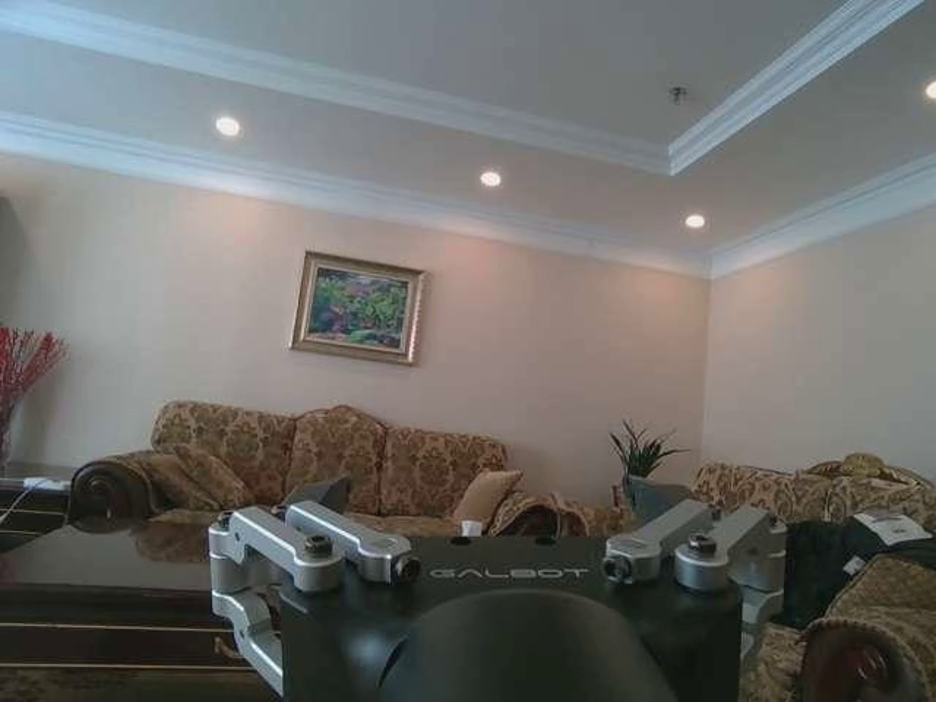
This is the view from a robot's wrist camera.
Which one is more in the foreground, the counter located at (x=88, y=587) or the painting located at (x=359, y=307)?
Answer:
In the comparison between the counter located at (x=88, y=587) and the painting located at (x=359, y=307), the closer to the camera is the counter.
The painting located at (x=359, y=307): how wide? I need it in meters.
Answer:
The width of the painting located at (x=359, y=307) is 0.757 meters.
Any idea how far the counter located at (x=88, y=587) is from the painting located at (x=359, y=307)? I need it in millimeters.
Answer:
The straight-line distance between the counter located at (x=88, y=587) and the painting located at (x=359, y=307) is 2452 millimeters.
